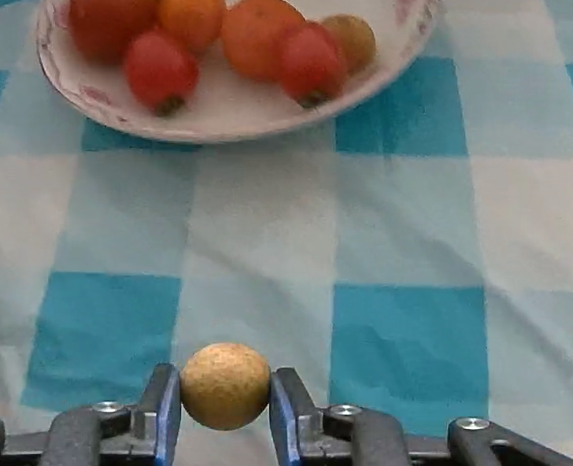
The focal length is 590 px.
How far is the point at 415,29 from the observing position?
224mm

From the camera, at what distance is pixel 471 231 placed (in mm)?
214

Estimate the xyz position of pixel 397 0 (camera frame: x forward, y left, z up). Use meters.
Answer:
(0.248, -0.052, 0.105)

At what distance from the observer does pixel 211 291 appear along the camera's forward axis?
0.210 meters

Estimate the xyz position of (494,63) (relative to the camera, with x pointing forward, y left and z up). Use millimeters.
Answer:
(251, -97, 78)

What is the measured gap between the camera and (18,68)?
27.4cm

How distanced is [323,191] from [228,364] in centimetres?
10.7

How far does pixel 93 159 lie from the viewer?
0.241 metres

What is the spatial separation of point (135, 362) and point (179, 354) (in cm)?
1.6

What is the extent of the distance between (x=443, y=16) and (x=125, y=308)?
0.656 ft

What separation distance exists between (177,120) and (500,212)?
134 millimetres

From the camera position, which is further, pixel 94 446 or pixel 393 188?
pixel 393 188

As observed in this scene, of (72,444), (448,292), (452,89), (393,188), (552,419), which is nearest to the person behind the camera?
(72,444)

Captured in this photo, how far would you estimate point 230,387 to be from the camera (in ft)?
0.434

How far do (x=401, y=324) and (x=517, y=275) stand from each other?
0.159 ft

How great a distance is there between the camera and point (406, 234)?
8.47 inches

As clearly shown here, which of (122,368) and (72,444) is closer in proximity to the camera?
(72,444)

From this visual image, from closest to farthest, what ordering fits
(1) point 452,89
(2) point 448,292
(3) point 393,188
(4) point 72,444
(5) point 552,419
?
(4) point 72,444, (5) point 552,419, (2) point 448,292, (3) point 393,188, (1) point 452,89

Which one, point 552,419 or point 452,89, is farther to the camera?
point 452,89

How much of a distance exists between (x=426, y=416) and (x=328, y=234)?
0.075m

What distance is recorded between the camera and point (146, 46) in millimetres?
224

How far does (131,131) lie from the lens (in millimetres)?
205

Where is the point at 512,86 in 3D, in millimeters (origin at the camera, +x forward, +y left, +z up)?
(245, -103, 65)
